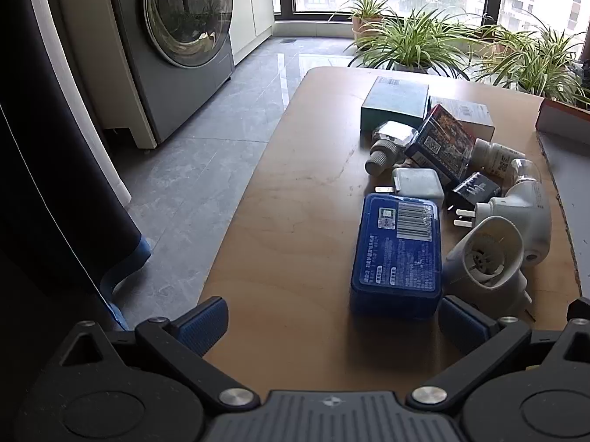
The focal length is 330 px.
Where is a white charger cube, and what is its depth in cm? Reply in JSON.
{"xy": [417, 184], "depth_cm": 25.8}
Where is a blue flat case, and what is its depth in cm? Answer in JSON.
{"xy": [395, 247], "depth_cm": 21.1}
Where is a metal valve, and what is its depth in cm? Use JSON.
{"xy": [385, 145], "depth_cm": 29.2}
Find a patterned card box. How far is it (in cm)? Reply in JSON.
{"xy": [441, 139], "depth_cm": 29.0}
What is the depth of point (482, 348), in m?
0.08
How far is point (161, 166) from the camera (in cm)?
91.1
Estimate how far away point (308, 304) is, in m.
0.22
